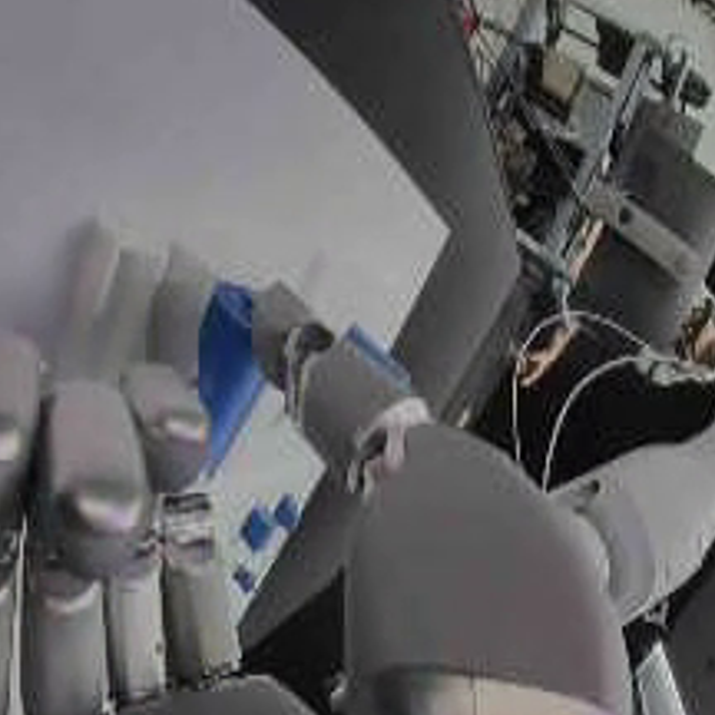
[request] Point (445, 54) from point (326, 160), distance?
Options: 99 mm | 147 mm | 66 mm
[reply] 99 mm
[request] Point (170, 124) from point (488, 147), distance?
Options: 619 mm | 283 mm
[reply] 283 mm
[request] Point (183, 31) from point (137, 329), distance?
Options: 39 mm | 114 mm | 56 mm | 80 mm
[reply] 80 mm
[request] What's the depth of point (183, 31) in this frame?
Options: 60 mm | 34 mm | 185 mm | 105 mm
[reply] 105 mm
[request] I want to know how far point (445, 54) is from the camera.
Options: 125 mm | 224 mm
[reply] 224 mm
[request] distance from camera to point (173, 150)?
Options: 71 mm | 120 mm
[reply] 120 mm
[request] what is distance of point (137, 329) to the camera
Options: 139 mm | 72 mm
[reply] 139 mm
